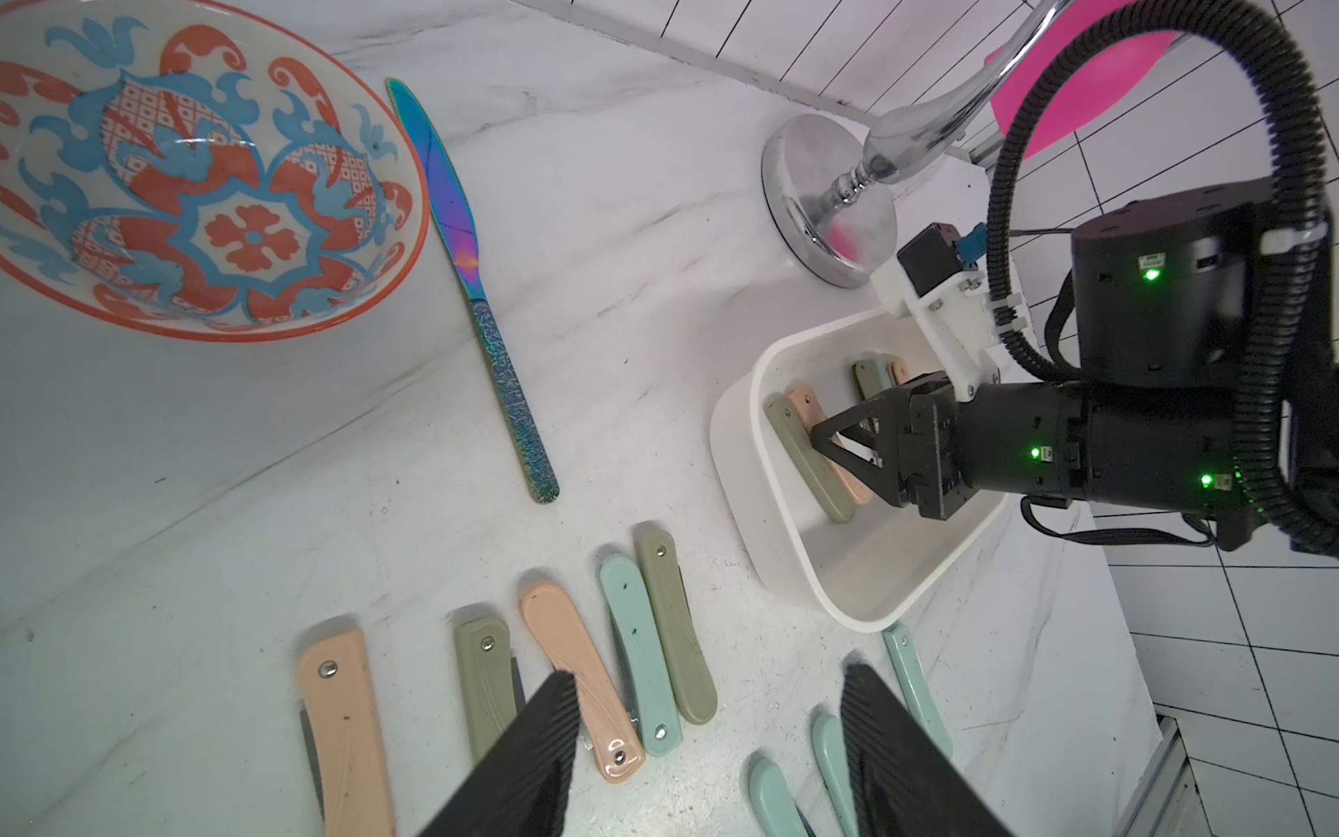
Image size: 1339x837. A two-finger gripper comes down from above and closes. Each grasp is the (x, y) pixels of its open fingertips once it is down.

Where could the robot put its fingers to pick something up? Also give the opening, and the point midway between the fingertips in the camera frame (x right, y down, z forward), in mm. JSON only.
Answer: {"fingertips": [[538, 688], [693, 613]], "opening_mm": 90, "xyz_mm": [-36, 111, 247]}

